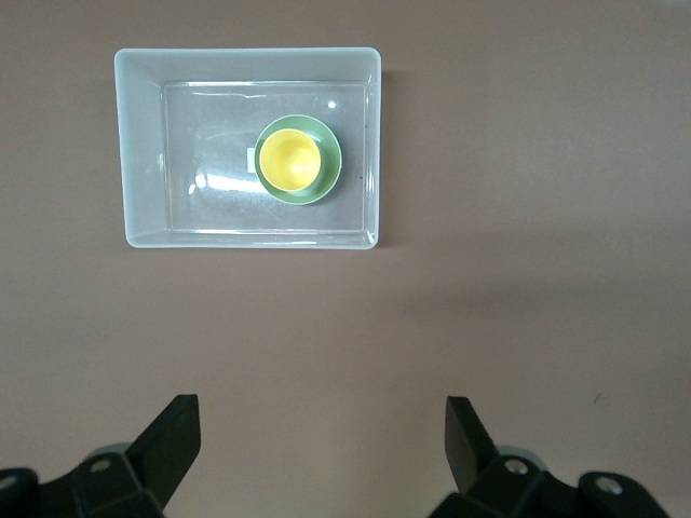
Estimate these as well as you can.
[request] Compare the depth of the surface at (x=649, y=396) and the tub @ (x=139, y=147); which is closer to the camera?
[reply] the tub @ (x=139, y=147)
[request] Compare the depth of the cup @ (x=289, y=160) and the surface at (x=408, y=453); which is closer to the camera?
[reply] the cup @ (x=289, y=160)
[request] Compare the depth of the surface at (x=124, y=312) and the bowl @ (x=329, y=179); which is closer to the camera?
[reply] the bowl @ (x=329, y=179)
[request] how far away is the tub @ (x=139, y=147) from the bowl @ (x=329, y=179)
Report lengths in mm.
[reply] approx. 253 millimetres
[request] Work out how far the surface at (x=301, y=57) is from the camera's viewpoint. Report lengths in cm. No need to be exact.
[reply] approx. 51 centimetres
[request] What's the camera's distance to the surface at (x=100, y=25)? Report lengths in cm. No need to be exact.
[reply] approx. 58 centimetres
